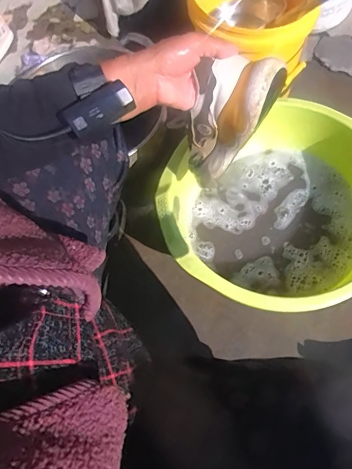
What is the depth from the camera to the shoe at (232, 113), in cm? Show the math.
Edge pixels: (232, 56), (213, 185)
True size across the view ≈ 17.8 cm
Size in pixels = √((232 - 213)² + (185 - 56)²) = 130 px
Focal length ≈ 390 px
Distance = focal length · true size / size in pixels = 390 · 17.8 / 130 = 53.4 cm
